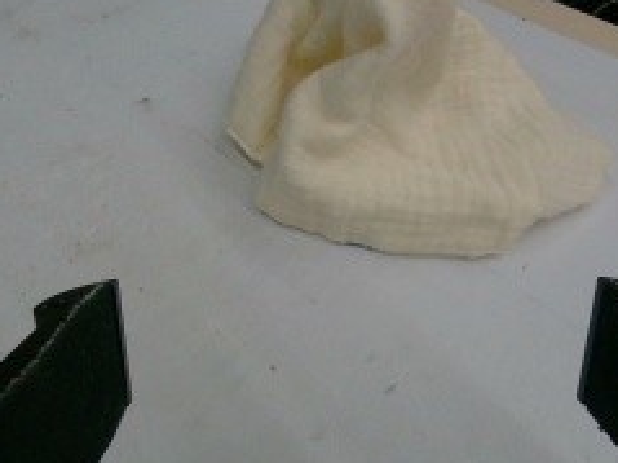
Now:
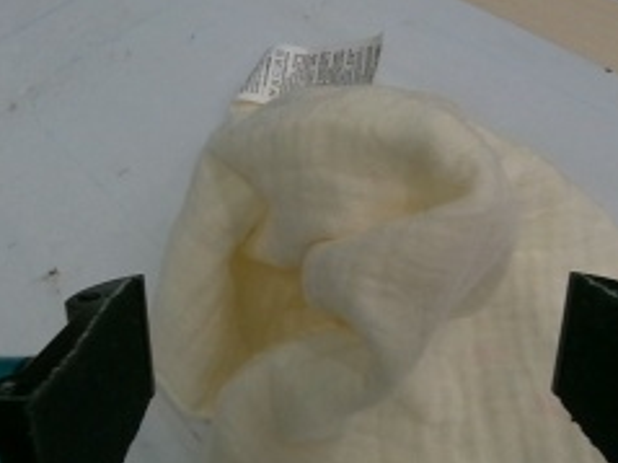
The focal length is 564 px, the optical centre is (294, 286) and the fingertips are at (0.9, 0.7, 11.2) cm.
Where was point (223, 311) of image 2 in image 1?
[281, 83]
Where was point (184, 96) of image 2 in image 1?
[235, 17]
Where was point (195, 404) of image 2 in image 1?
[256, 147]
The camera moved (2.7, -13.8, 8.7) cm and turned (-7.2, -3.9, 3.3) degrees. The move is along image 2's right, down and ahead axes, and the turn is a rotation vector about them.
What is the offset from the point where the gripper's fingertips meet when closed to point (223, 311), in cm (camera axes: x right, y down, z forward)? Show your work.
Match in image 1: (281, 83)
Lens distortion: small
With the camera's turn undone = (281, 83) rotated by (7.2, 3.9, -3.3) degrees = (305, -1)
Parallax in y = -1 - 311 = -312 px
Pixels from centre = -1 - 286 = -287 px
Depth = (focal length * move down - pixels from centre * move ahead) / parallax = (564 * (-13.8) - (-287) * 8.7) / (-312) = (-7783.2 - (-2496.9)) / (-312) = -5286.3 / (-312) = 16.9 cm
Right of the camera = (x - centre x) * depth / focal length = (223 - 294) * 16.9 / 564 = -2.1 cm
Down from the camera = (y - centre y) * depth / focal length = (311 - 286) * 16.9 / 564 = 0.7 cm
Offset = (right, down, depth) - fingertips = (-2.1, 0.7, 16.9) - (0.9, 0.7, 11.2) = (-3.0, 0.0, 5.7) cm
If I closed now, would that point be between the fingertips? no
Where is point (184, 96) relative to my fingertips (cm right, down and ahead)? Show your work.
Match in image 1: (235, 17)
Lens distortion: small
With the camera's turn undone = (235, 17) rotated by (7.2, 3.9, -3.3) degrees = (252, -71)
Parallax in y = -71 - 96 = -167 px
Pixels from centre = -71 - 286 = -357 px
Depth = (focal length * move down - pixels from centre * move ahead) / parallax = (564 * (-13.8) - (-357) * 8.7) / (-167) = (-7783.2 - (-3105.9)) / (-167) = -4677.3 / (-167) = 28.0 cm
Right of the camera = (x - centre x) * depth / focal length = (184 - 294) * 28.0 / 564 = -5.5 cm
Down from the camera = (y - centre y) * depth / focal length = (96 - 286) * 28.0 / 564 = -9.4 cm
Offset = (right, down, depth) - fingertips = (-5.5, -9.4, 28.0) - (0.9, 0.7, 11.2) = (-6.4, -10.1, 16.8) cm
If I closed now, would that point be between the fingertips? no
